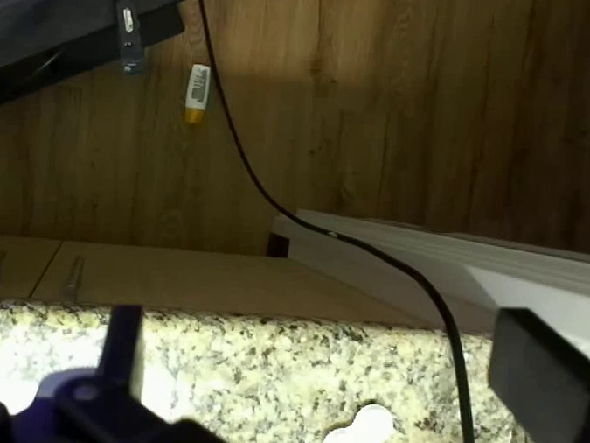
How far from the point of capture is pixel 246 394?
0.50 meters

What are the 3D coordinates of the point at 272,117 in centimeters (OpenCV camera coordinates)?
(-5.6, -24.0, 151.3)

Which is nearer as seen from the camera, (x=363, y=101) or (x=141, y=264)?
(x=141, y=264)

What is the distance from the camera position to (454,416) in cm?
55.4

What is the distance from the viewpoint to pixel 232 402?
1.637ft

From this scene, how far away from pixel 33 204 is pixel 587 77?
1398 mm

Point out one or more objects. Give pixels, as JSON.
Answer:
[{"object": "cord", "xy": [460, 364]}]

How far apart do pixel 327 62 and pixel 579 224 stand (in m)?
0.80

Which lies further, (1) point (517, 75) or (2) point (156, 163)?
(1) point (517, 75)

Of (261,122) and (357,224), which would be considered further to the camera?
(261,122)

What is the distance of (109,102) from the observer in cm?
139.0

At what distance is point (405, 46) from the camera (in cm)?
159.6

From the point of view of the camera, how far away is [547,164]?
5.716ft

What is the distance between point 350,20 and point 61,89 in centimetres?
68.3

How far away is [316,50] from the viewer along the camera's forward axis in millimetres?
1530

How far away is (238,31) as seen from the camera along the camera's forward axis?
1472mm

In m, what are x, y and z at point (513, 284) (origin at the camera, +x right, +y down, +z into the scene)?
(0.194, 0.058, 0.611)

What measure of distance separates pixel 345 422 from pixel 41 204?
1.05 m
